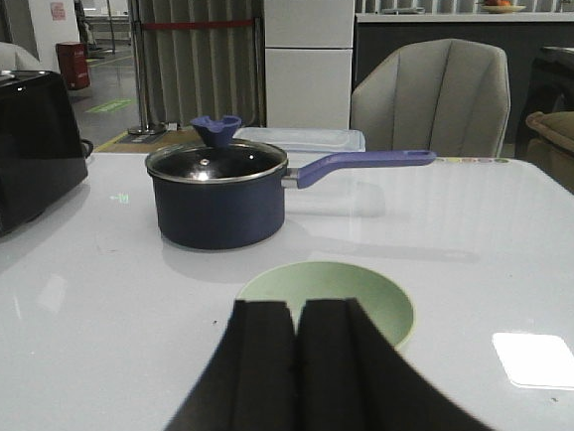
[request] Identify whichever of point (59, 344) and point (365, 83) lies farther from the camera. Reply in plain English.
[reply] Between point (59, 344) and point (365, 83), the greater distance from the camera belongs to point (365, 83).
[request] Checking: how far is point (486, 277) from my camera right now? Reply in plain English.
[reply] The distance between the lens and point (486, 277) is 51.8 cm.
[request] Tell me the distance between the camera and point (196, 147). Reply in plain English.
[reply] From the lens, point (196, 147) is about 64.6 cm away.
[request] Where along the depth axis is point (29, 318), counting from the camera? Reply in plain English.
[reply] The depth of point (29, 318) is 45.6 cm.
[request] Point (366, 137): how much farther than point (398, 211)? Reply in plain English.
[reply] Seen from the camera, point (366, 137) lies further off than point (398, 211) by about 91.8 cm.
